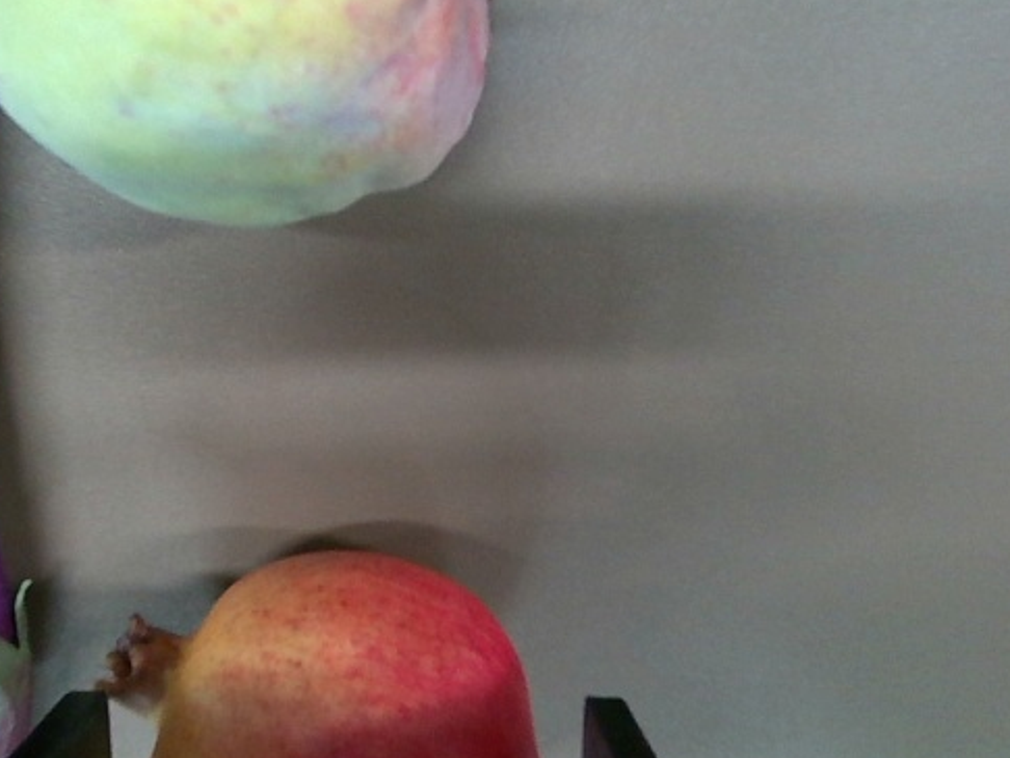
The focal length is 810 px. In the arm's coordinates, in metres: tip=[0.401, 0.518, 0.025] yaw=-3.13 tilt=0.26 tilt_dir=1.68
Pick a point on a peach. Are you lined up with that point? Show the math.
Peach: at (202, 46)
Spot straight below the gripper: (353, 715)
Gap right in the picture ≈ -0.012 m
Gap up in the picture ≈ 0.121 m
Picture right, in the arm's axes = (cos(yaw), sin(yaw)) = (cos(-3.13), sin(-3.13)) = (-1.000, -0.012)
Picture up, in the arm's axes = (-sin(yaw), cos(yaw)) = (0.012, -1.000)
Move = gap right × picture right + gap up × picture up = -0.012 × (-1.000, -0.012) + 0.121 × (0.012, -1.000) = (0.013, -0.121) m
Target = tip + move = (0.401, 0.518) + (0.013, -0.121) = (0.414, 0.397) m
Length of the move = √(0.013² + (-0.121)²) = 0.122 m
Lined up (within 0.02 m)? 0.122 ≥ 0.02, so no
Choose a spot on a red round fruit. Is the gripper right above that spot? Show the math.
Red round fruit: at (339, 752)
Spot straight below the gripper: (353, 715)
Gap right in the picture ≈ -0.001 m
Gap up in the picture ≈ 0.019 m, after correcting for the viewing angle (in raw pixels, the point is below the landing spot)
Picture right, in the arm's axes = (cos(yaw), sin(yaw)) = (cos(-3.13), sin(-3.13)) = (-1.000, -0.012)
Picture up, in the arm's axes = (-sin(yaw), cos(yaw)) = (0.012, -1.000)
Move = gap right × picture right + gap up × picture up = -0.001 × (-1.000, -0.012) + 0.019 × (0.012, -1.000) = (0.001, -0.019) m
Target = tip + move = (0.401, 0.518) + (0.001, -0.019) = (0.402, 0.499) m
Length of the move = √(0.001² + (-0.019)²) = 0.019 m
Lined up (within 0.02 m)? 0.019 < 0.02, so yes
